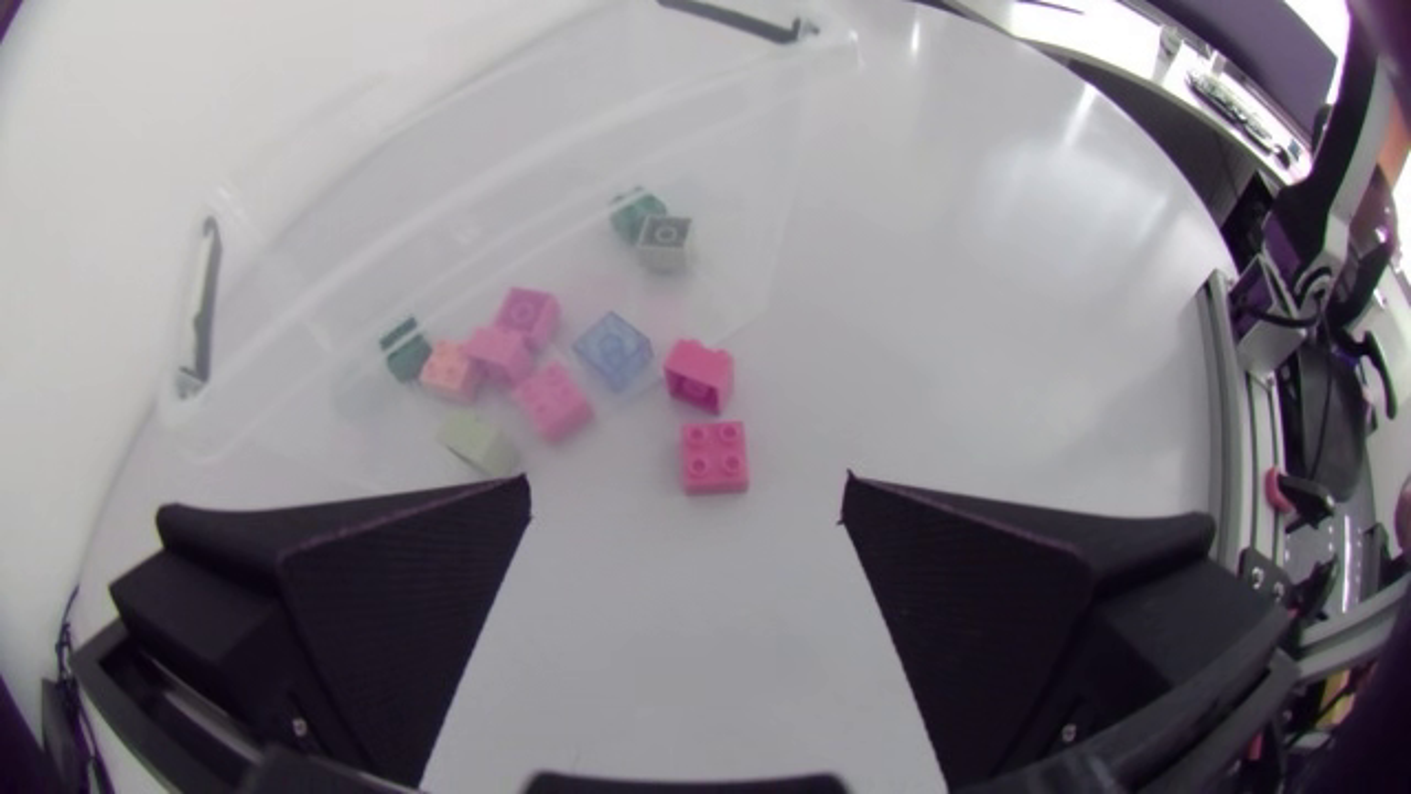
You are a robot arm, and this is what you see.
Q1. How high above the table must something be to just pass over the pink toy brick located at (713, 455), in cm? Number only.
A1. 2.2

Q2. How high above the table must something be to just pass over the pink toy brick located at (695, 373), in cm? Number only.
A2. 3.2

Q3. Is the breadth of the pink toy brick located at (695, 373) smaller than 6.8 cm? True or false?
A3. true

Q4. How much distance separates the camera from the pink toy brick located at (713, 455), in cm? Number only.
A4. 23.9

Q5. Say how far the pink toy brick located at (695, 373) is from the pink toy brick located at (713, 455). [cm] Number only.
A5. 4.2

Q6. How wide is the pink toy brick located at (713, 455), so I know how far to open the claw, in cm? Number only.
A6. 3.1

